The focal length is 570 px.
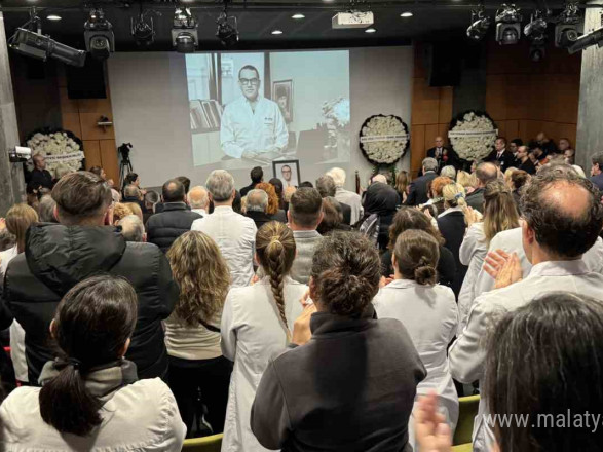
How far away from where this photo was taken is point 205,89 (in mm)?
10863

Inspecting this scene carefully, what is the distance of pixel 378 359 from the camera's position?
161 centimetres

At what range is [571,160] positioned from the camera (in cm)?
1024

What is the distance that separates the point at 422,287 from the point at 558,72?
10.7 meters

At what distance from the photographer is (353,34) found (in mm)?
10931

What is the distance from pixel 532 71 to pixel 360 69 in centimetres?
374

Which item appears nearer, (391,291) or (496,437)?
(496,437)

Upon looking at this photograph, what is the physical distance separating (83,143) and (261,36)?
3.87 metres

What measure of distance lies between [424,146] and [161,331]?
10611 mm

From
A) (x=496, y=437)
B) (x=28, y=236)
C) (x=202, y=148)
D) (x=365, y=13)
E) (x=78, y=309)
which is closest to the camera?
(x=496, y=437)

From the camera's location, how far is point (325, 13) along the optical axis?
27.2 ft

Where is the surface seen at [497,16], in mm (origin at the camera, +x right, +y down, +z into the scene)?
(2439, -2598, 7058)

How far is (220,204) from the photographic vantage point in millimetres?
4379

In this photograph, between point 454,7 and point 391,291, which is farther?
point 454,7

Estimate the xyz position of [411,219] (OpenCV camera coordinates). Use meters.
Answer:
(0.67, -0.04, 3.48)

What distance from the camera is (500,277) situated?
75.5 inches

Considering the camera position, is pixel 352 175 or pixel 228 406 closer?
pixel 228 406

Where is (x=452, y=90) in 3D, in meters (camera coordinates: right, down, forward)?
(3.24, -2.89, 12.17)

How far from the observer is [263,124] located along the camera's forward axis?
444 inches

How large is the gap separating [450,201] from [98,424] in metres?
3.56

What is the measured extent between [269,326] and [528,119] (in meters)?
11.6

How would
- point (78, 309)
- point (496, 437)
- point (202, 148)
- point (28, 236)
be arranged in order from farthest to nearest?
point (202, 148) → point (28, 236) → point (78, 309) → point (496, 437)

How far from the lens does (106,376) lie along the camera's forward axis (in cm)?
147
